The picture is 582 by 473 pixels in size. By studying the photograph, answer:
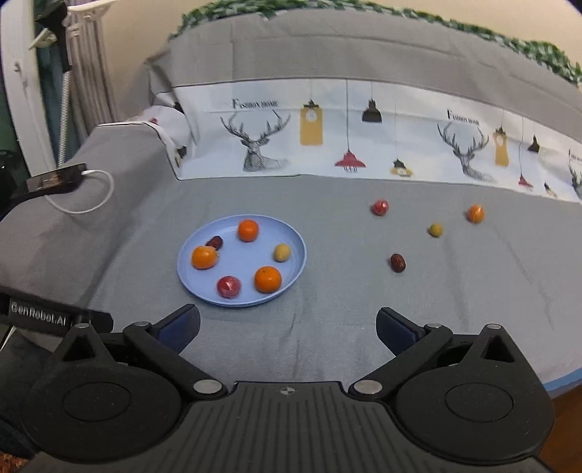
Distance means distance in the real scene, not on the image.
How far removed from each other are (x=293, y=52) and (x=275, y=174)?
1.167 ft

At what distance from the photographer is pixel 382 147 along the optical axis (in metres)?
0.681

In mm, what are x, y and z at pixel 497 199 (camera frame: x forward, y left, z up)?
(556, -548, 117)

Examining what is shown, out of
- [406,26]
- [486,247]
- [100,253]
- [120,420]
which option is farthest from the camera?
[406,26]

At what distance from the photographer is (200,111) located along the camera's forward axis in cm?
66.4

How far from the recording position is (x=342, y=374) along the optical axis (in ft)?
0.934

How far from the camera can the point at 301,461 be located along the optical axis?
0.036 metres

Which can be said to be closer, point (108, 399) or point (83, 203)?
point (108, 399)

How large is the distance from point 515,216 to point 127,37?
143.4 centimetres

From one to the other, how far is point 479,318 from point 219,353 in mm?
368

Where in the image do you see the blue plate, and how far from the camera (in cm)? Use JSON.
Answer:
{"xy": [240, 300], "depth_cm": 36.6}

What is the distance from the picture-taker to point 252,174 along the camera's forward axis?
25.84 inches

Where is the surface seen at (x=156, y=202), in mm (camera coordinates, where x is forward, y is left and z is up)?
(557, 299, 94)

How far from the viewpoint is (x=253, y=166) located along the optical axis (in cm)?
67.7

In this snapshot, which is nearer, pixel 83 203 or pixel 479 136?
pixel 83 203

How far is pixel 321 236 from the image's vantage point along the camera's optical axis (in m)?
0.475

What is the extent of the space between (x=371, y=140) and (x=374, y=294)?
1.587ft

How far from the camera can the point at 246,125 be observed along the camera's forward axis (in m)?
0.699
